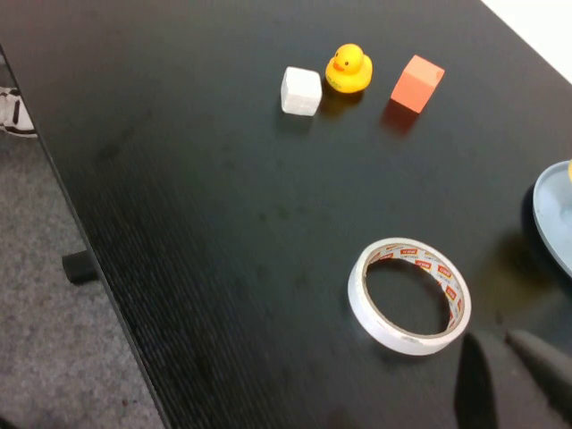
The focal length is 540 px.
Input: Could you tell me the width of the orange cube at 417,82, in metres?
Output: 0.034 m.
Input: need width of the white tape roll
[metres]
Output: 0.086 m.
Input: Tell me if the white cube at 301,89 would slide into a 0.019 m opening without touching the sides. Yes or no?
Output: No.
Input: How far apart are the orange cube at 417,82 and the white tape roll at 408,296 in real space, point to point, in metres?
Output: 0.218 m.
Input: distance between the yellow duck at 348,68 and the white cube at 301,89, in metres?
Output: 0.058 m.
